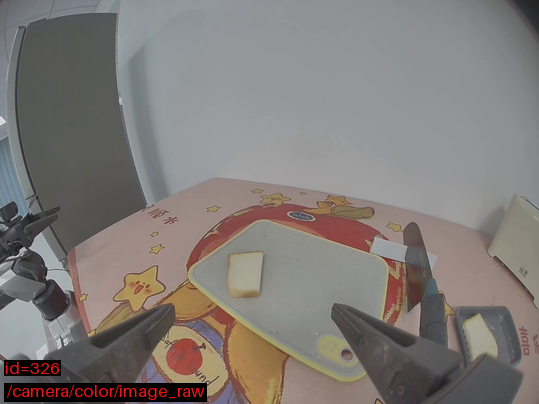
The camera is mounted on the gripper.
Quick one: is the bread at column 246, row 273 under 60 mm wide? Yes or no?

Yes.

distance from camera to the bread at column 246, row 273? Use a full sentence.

The bread at column 246, row 273 is at a depth of 222 mm.

